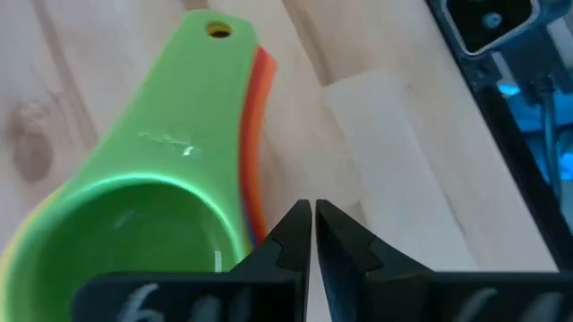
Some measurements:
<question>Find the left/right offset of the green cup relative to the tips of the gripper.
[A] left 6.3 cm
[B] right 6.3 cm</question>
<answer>A</answer>
